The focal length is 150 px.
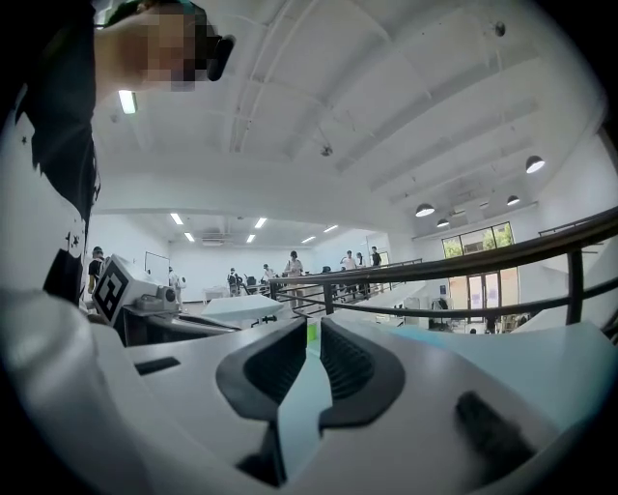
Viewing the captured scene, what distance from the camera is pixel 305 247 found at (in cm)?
560.1

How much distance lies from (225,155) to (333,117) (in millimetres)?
2124

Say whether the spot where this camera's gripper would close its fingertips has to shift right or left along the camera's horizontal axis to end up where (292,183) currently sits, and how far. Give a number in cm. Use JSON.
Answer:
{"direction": "left", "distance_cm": 44.1}

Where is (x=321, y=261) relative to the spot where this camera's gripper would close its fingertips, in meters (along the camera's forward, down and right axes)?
(5.523, 0.449, 0.357)

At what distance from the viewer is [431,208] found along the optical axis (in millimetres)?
3031

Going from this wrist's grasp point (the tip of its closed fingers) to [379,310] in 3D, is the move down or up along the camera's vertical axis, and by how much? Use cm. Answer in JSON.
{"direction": "down", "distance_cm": 32.5}

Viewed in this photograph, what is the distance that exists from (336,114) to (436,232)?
5.956 m

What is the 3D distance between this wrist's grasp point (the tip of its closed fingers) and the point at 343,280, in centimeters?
94.6

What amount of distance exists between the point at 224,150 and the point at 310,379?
3392 millimetres

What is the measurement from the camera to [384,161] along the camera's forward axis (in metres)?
3.561

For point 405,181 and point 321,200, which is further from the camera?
point 405,181

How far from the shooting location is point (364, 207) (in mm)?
4421

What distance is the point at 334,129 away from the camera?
2532 millimetres

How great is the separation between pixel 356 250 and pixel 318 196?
2.900 m

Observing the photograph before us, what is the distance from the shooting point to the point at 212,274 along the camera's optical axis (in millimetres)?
5090

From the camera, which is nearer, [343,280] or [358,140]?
[343,280]

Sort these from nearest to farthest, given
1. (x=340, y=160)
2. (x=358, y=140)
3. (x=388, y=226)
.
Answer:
(x=358, y=140), (x=340, y=160), (x=388, y=226)

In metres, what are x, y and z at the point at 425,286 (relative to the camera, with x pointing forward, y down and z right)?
(6.092, 1.889, 5.621)

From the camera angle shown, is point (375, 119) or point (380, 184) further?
point (380, 184)

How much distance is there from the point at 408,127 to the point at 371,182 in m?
2.267

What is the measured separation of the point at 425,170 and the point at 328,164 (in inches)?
120.72

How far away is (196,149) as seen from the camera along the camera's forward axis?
201.6 centimetres

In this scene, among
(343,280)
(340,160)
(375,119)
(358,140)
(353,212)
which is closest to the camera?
(343,280)

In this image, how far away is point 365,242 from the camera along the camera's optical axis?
5483 mm

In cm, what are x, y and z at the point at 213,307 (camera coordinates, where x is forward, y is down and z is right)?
(139.2, 66.3, -109.6)

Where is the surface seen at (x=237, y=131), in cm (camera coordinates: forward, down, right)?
(197.3, -201.6, -129.6)

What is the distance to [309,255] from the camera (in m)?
5.614
